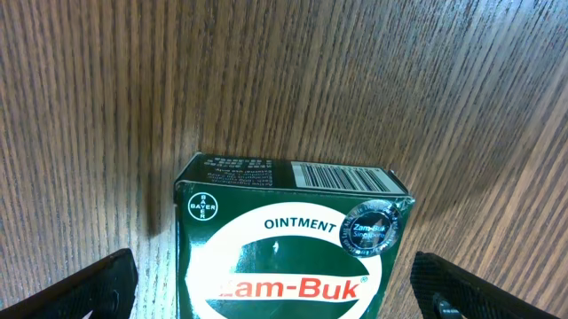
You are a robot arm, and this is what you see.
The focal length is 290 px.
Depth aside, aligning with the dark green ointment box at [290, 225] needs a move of 0.3 cm to the right and 2.2 cm up.
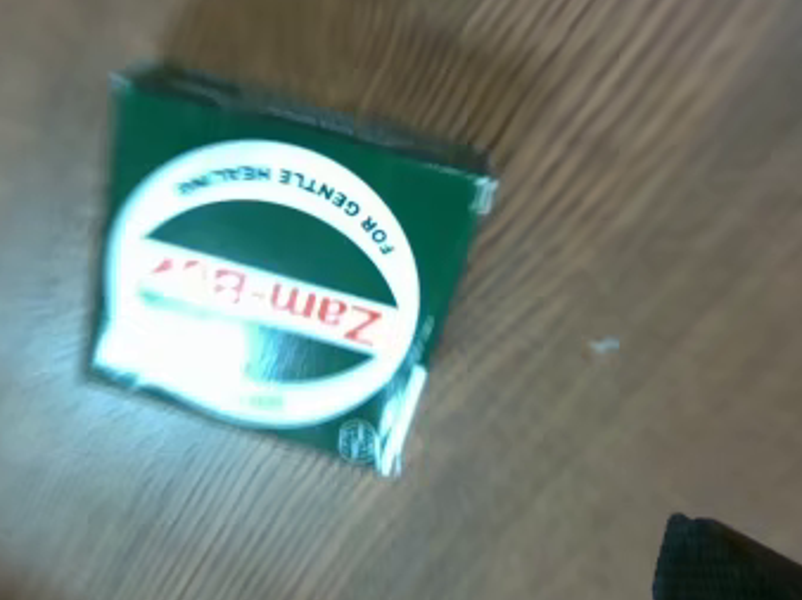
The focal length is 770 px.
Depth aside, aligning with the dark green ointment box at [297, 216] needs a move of 0.2 cm to the left and 2.1 cm up.
